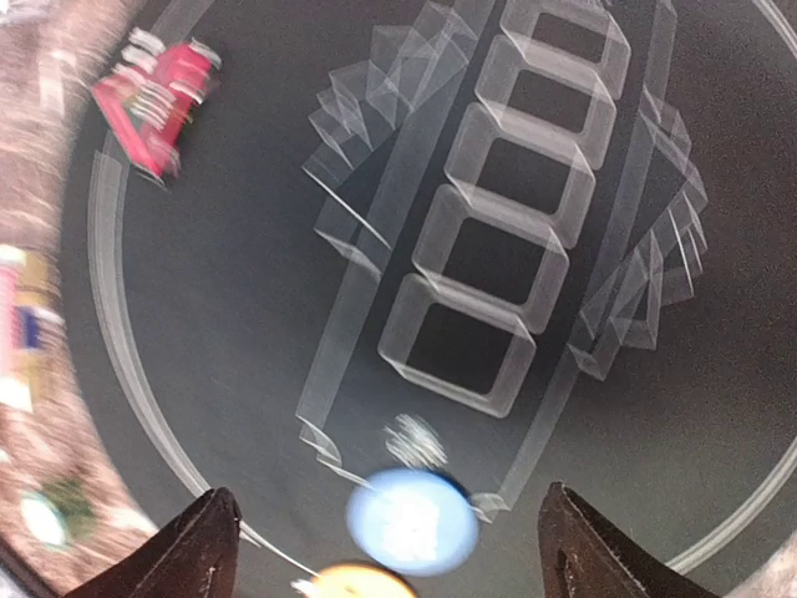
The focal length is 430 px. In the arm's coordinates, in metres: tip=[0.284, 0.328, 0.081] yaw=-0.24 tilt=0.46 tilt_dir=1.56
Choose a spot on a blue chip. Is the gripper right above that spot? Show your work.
Blue chip: at (411, 520)
Where the gripper would land: (407, 437)
Error right in the image ≈ 0.002 m
Error up in the image ≈ -0.036 m
Image right, in the arm's axes = (cos(yaw), sin(yaw)) = (cos(-0.24), sin(-0.24)) = (0.971, -0.238)
Image up, in the arm's axes = (-sin(yaw), cos(yaw)) = (0.238, 0.971)
Move = error right × image right + error up × image up = 0.002 × (0.971, -0.238) + (-0.036) × (0.238, 0.971) = (-0.007, -0.035) m
Goal = tip + move = (0.284, 0.328) + (-0.007, -0.035) = (0.277, 0.293) m
Distance to move = √((-0.007)² + (-0.035)²) = 0.036 m
Lined up (within 0.02 m)? 0.036 ≥ 0.02, so no
